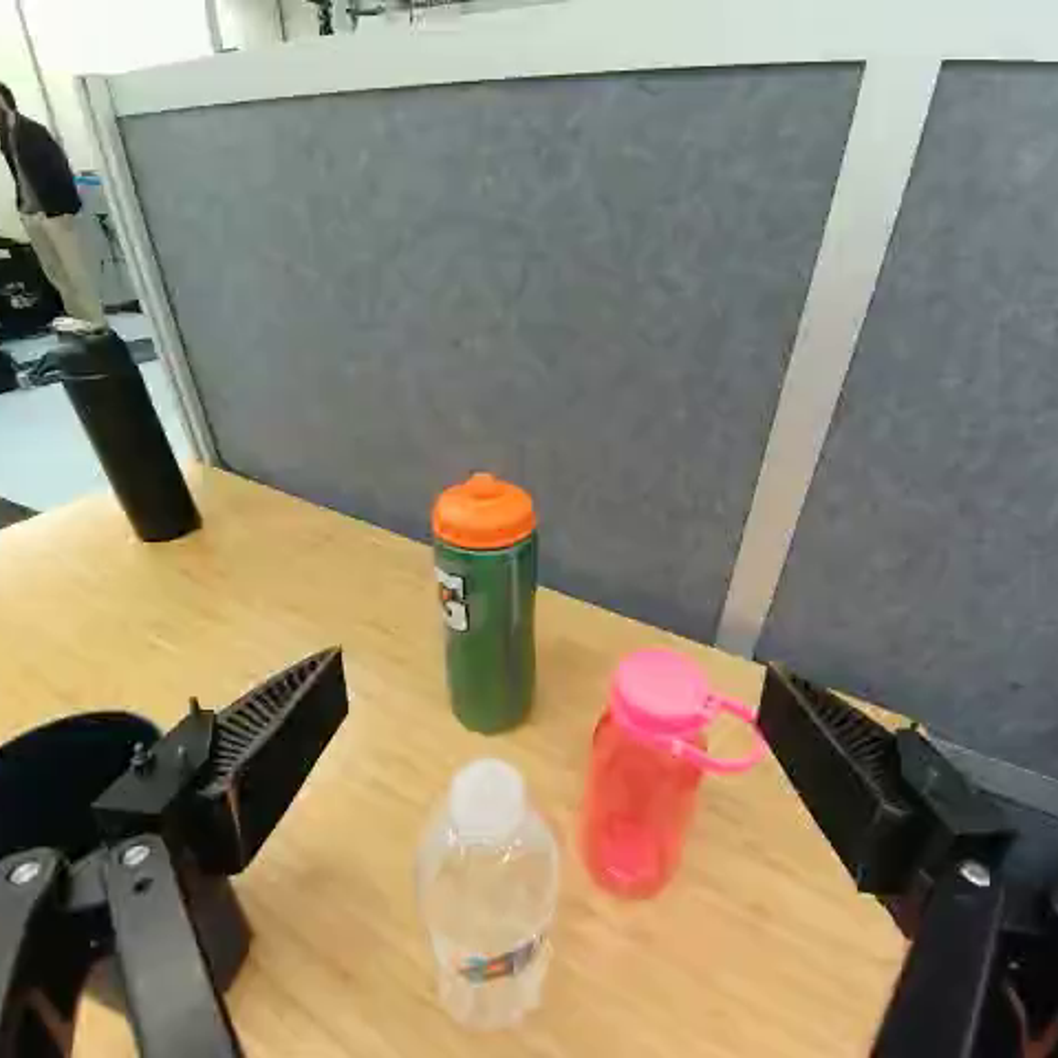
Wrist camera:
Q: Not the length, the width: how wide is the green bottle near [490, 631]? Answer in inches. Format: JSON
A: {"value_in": 2.6}
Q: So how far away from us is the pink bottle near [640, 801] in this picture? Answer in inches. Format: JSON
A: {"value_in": 11.5}
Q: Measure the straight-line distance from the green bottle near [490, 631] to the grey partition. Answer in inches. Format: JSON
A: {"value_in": 13.1}
